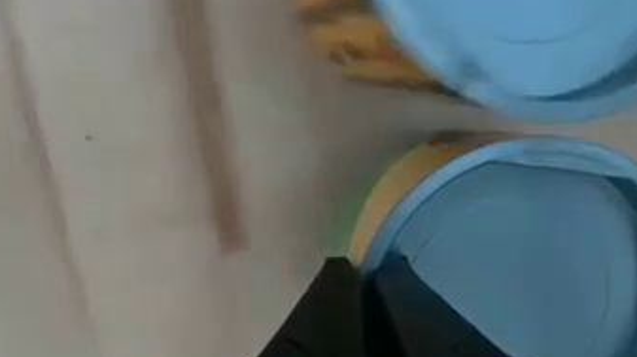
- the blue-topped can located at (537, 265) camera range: 11.8 centimeters
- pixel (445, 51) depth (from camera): 9.6 centimeters
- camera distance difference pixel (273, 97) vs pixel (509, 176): 5.5 centimeters
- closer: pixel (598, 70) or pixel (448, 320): pixel (448, 320)
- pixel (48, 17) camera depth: 17.1 centimeters
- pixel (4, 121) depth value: 17.4 centimeters
